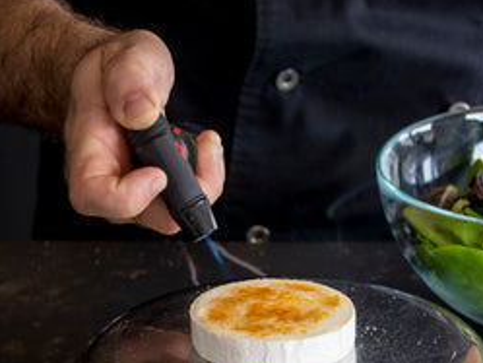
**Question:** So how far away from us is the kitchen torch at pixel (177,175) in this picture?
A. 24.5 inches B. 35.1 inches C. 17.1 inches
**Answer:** B

